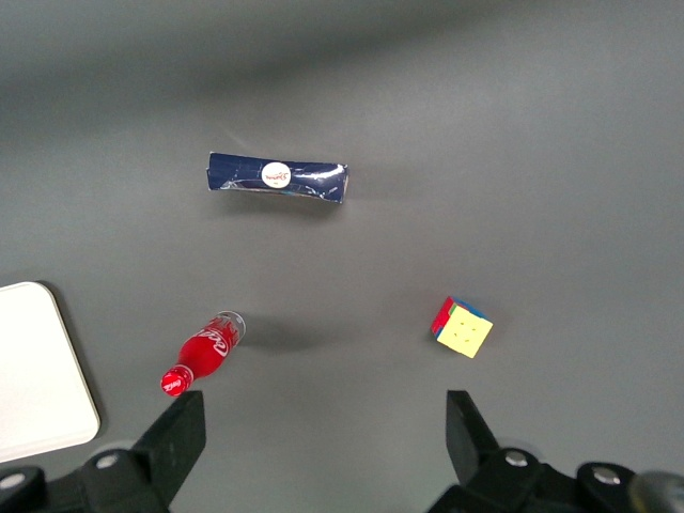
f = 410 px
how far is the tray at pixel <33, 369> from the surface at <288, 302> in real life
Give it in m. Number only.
0.414
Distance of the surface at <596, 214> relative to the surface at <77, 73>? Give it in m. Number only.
0.761
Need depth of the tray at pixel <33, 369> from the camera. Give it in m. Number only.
0.634
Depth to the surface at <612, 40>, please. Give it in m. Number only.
0.552
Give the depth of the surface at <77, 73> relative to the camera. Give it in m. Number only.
0.569
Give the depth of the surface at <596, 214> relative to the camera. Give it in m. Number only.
0.587
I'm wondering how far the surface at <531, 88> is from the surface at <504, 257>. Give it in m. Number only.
0.237
